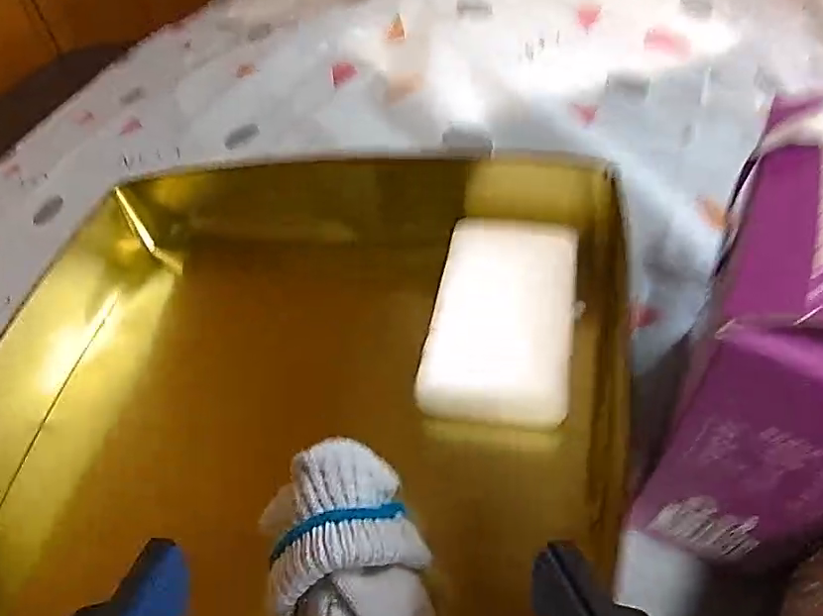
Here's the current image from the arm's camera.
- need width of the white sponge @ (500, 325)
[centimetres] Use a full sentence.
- The width across the white sponge @ (500, 325) works out to 5.8 cm.
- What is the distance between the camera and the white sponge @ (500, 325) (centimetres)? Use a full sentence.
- The white sponge @ (500, 325) lies at roughly 23.6 cm from the camera.
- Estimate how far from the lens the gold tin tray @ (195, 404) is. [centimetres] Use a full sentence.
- In camera coordinates, the gold tin tray @ (195, 404) has a depth of 28.1 cm.
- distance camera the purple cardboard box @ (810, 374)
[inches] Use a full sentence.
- The camera sees the purple cardboard box @ (810, 374) at a depth of 4.0 in.
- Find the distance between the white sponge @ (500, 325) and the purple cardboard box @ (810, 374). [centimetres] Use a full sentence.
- A string stretched from the white sponge @ (500, 325) to the purple cardboard box @ (810, 374) would measure 14.2 cm.
